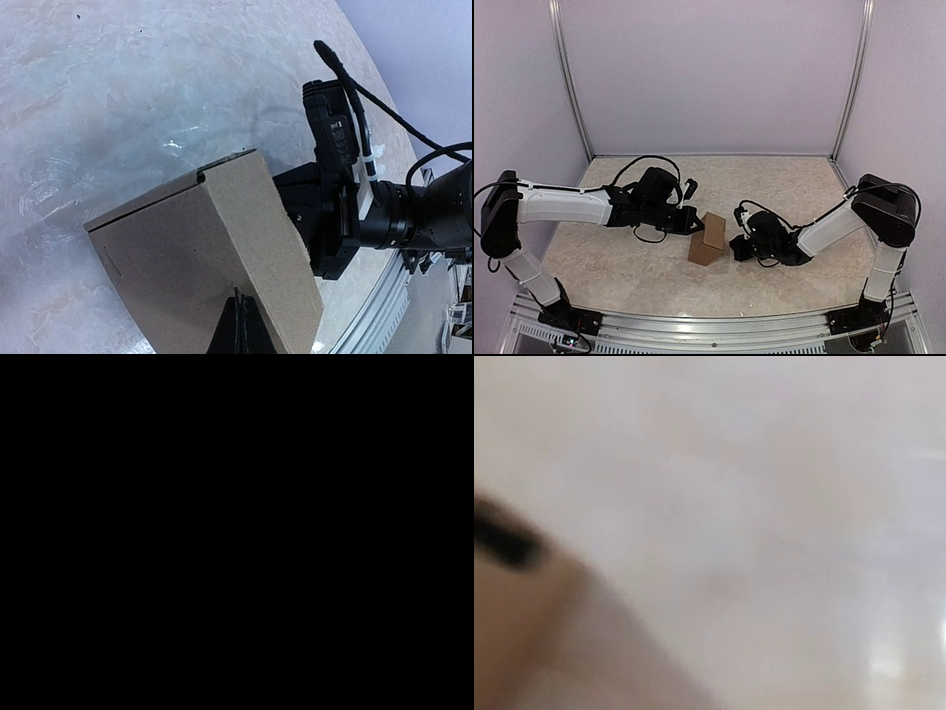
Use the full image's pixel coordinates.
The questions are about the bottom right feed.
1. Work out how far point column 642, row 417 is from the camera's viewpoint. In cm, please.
14.3
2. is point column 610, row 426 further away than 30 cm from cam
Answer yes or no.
no
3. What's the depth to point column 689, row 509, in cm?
13.1
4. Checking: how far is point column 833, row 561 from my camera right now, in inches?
4.6
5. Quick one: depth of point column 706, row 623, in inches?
4.8
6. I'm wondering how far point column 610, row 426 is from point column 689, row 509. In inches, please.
1.0
